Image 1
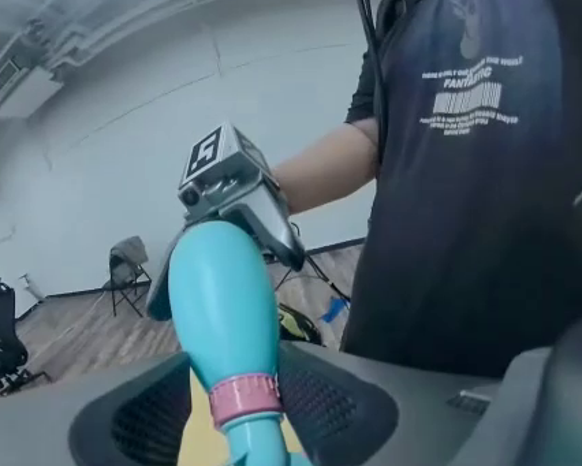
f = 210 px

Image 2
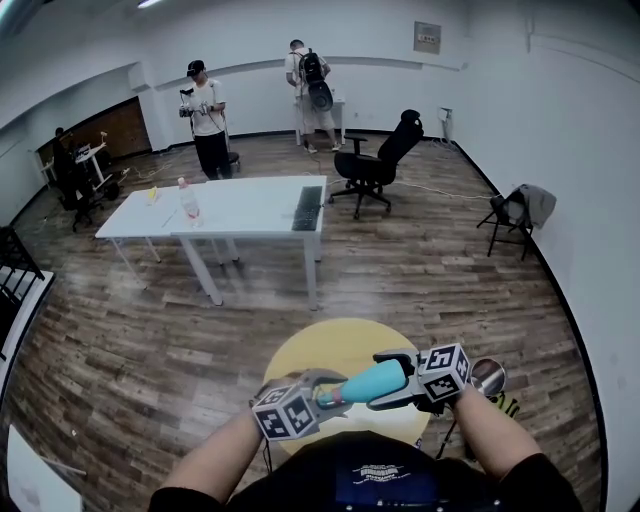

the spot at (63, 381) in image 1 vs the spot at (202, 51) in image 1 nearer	The spot at (63, 381) in image 1
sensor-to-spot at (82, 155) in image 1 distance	6.5 ft
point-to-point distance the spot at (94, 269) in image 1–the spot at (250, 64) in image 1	13.4 ft
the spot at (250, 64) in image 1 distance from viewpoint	6.8 ft
